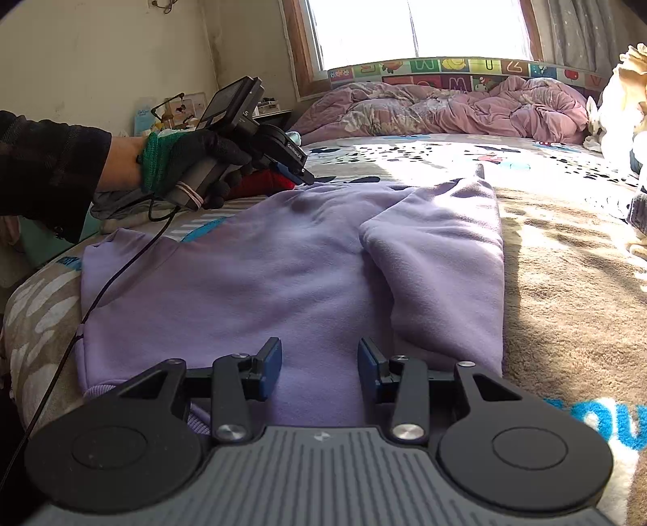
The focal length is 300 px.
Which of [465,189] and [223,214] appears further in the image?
[223,214]

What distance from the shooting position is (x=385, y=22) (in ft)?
4.355

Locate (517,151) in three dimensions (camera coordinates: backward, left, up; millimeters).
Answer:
(-675, -567, 347)

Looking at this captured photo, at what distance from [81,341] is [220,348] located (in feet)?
0.471

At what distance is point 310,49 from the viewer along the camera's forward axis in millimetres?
1620

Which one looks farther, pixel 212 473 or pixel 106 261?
pixel 106 261

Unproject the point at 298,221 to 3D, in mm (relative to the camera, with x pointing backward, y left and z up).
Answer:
(-322, 23, 55)

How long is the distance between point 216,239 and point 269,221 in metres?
0.066

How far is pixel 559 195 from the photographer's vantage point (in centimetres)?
34.3

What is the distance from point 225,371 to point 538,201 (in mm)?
438

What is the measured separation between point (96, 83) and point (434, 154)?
1905 millimetres

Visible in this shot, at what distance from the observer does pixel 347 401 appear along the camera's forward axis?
0.133 metres

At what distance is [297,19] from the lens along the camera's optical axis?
1.486 meters

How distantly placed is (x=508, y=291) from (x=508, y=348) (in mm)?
60

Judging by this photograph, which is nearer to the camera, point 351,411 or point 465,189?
point 351,411

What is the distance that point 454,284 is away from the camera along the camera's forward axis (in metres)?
0.159

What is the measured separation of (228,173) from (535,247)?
14.27 inches

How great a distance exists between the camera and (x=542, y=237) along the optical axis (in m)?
0.249

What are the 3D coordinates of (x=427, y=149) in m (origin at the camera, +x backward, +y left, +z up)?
(-0.790, -0.316, 0.362)

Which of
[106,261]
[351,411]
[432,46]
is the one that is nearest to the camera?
[351,411]

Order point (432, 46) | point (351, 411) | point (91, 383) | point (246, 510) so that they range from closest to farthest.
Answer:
point (246, 510)
point (351, 411)
point (91, 383)
point (432, 46)

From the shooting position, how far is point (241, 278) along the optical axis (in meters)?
0.241

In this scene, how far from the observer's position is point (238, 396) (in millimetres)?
71
